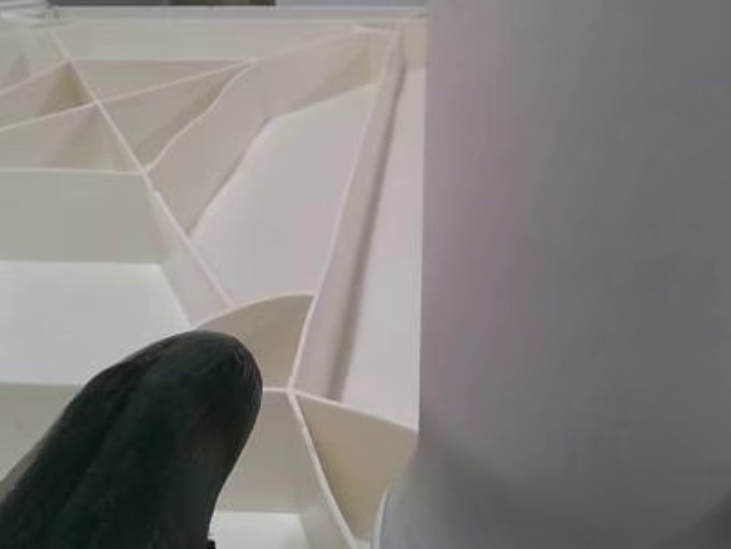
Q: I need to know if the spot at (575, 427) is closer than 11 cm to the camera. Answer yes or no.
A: yes
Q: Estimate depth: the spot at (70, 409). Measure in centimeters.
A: 7.4
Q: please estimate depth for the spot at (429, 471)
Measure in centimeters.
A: 7.4
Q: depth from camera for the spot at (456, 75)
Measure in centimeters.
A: 6.1
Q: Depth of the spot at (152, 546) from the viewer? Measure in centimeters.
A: 6.5
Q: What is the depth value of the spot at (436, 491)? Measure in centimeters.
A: 7.3
